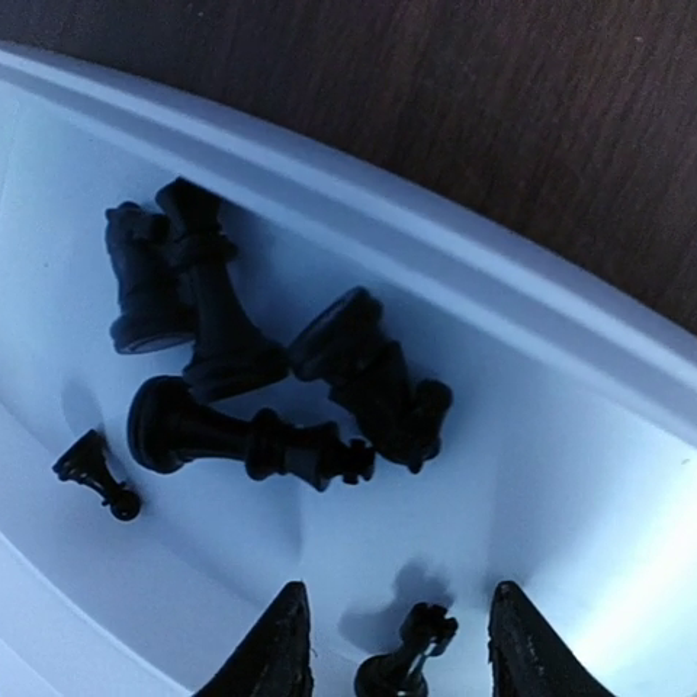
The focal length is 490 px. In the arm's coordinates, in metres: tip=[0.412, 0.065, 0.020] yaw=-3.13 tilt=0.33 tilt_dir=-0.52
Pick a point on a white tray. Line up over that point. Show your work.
White tray: pixel (580, 485)
Going straight down, the gripper lands at: (407, 591)
Offset right in the picture ≈ 0.032 m
Offset up in the picture ≈ 0.030 m
Picture right, in the arm's axes = (cos(yaw), sin(yaw)) = (cos(-3.13), sin(-3.13)) = (-1.000, -0.012)
Picture up, in the arm's axes = (-sin(yaw), cos(yaw)) = (0.012, -1.000)
Move = offset right × picture right + offset up × picture up = 0.032 × (-1.000, -0.012) + 0.030 × (0.012, -1.000) = (-0.032, -0.030) m
Goal = tip + move = (0.412, 0.065) + (-0.032, -0.030) = (0.380, 0.035) m
Length of the move = √((-0.032)² + (-0.030)²) = 0.044 m
Lined up already (within 0.02 m)? 0.044 ≥ 0.02, so no
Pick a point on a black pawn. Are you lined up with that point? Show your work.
Black pawn: pixel (392, 674)
Going straight down, the gripper lands at: (407, 591)
Offset right in the picture ≈ -0.001 m
Offset up in the picture ≈ -0.020 m
Picture right, in the arm's axes = (cos(yaw), sin(yaw)) = (cos(-3.13), sin(-3.13)) = (-1.000, -0.012)
Picture up, in the arm's axes = (-sin(yaw), cos(yaw)) = (0.012, -1.000)
Move = offset right × picture right + offset up × picture up = -0.001 × (-1.000, -0.012) + (-0.020) × (0.012, -1.000) = (0.001, 0.020) m
Goal = tip + move = (0.412, 0.065) + (0.001, 0.020) = (0.413, 0.085) m
Length of the move = √(0.001² + 0.020²) = 0.02002 m
Lined up (within 0.02 m)? 0.02002 ≥ 0.02, so no
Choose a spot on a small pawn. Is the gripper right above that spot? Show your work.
Small pawn: pixel (83, 465)
Going straight down, the gripper lands at: (407, 591)
Offset right in the picture ≈ -0.078 m
Offset up in the picture ≈ 0.023 m
Picture right, in the arm's axes = (cos(yaw), sin(yaw)) = (cos(-3.13), sin(-3.13)) = (-1.000, -0.012)
Picture up, in the arm's axes = (-sin(yaw), cos(yaw)) = (0.012, -1.000)
Move = offset right × picture right + offset up × picture up = -0.078 × (-1.000, -0.012) + 0.023 × (0.012, -1.000) = (0.078, -0.022) m
Goal = tip + move = (0.412, 0.065) + (0.078, -0.022) = (0.490, 0.043) m
Length of the move = √(0.078² + (-0.022)²) = 0.081 m
Lined up (within 0.02 m)? 0.081 ≥ 0.02, so no
